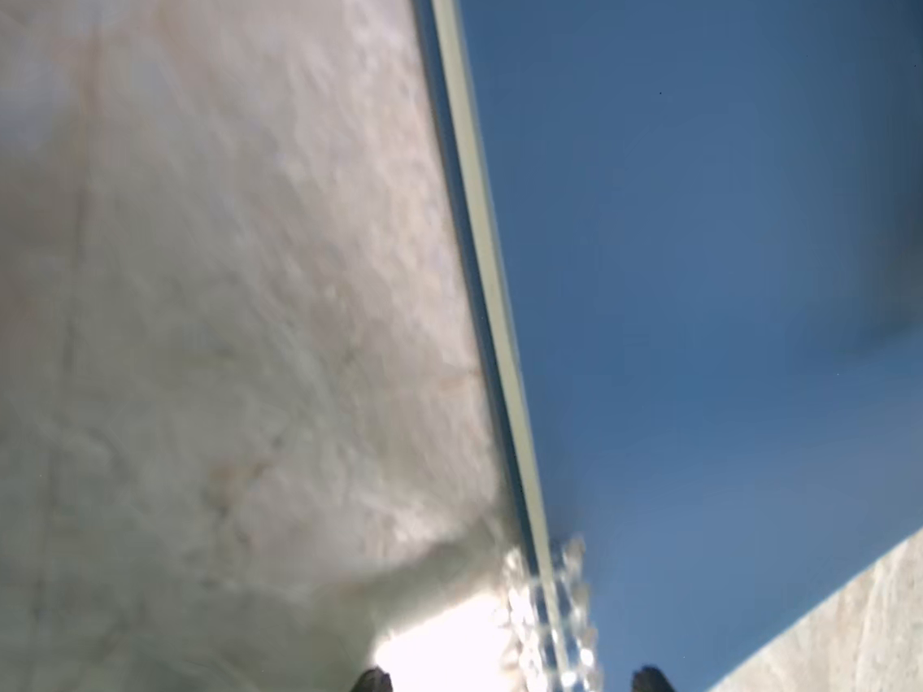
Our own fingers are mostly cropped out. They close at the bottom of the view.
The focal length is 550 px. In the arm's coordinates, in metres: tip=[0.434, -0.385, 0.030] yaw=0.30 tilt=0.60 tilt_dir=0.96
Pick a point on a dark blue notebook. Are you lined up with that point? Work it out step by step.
Dark blue notebook: at (691, 48)
Spot straight below the gripper: (470, 635)
Offset right in the image ≈ 0.049 m
Offset up in the image ≈ 0.111 m
Image right, in the arm's axes = (cos(yaw), sin(yaw)) = (cos(0.30), sin(0.30)) = (0.955, 0.296)
Image up, in the arm's axes = (-sin(yaw), cos(yaw)) = (-0.296, 0.955)
Move = offset right × image right + offset up × image up = 0.049 × (0.955, 0.296) + 0.111 × (-0.296, 0.955) = (0.014, 0.121) m
Target = tip + move = (0.434, -0.385) + (0.014, 0.121) = (0.448, -0.264) m
Length of the move = √(0.014² + 0.121²) = 0.122 m
Lined up (within 0.02 m)? 0.122 ≥ 0.02, so no
